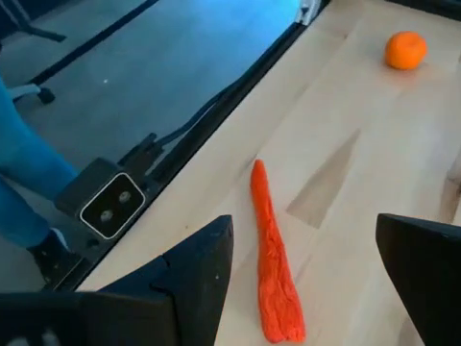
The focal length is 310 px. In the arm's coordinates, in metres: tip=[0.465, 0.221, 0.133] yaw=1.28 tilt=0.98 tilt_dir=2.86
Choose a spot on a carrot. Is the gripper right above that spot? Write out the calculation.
Carrot: pixel (283, 326)
Where the gripper would land: (296, 307)
Offset right in the image: about -0.008 m
Offset up in the image: about -0.012 m
Image right, in the arm's axes = (cos(yaw), sin(yaw)) = (cos(1.28), sin(1.28)) = (0.287, 0.958)
Image up, in the arm's axes = (-sin(yaw), cos(yaw)) = (-0.958, 0.287)
Move = offset right * image right + offset up * image up = -0.008 * (0.287, 0.958) + (-0.012) * (-0.958, 0.287) = (0.009, -0.011) m
Goal = tip + move = (0.465, 0.221) + (0.009, -0.011) = (0.474, 0.210) m
Distance to move = sqrt(0.009^2 + (-0.011)^2) = 0.014 m
Lined up (within 0.02 m)? 0.014 < 0.02, so yes
